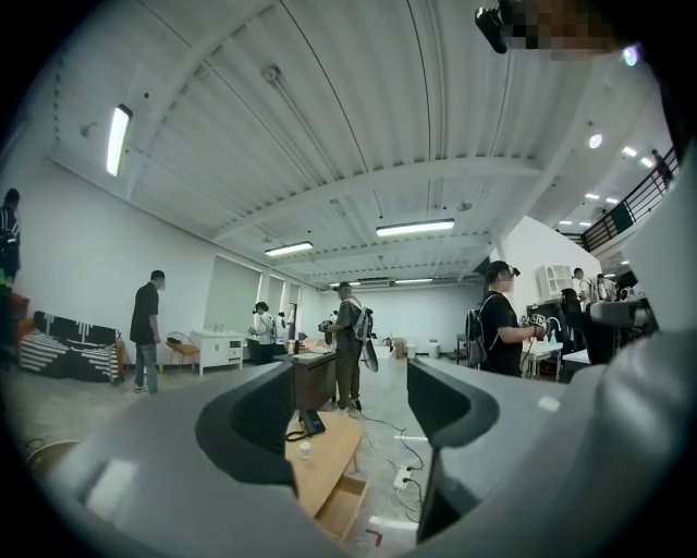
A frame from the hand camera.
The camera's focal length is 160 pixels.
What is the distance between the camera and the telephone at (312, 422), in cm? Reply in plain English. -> It's roughly 86 cm from the lens.
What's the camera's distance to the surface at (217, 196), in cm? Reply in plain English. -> 191 cm from the camera.
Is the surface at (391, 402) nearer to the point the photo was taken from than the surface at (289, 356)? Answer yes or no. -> No
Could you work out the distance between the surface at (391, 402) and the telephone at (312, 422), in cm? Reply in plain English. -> ~169 cm
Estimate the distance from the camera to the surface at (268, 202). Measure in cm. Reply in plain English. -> Roughly 218 cm.
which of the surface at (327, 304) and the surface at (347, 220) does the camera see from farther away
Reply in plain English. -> It's the surface at (327, 304).
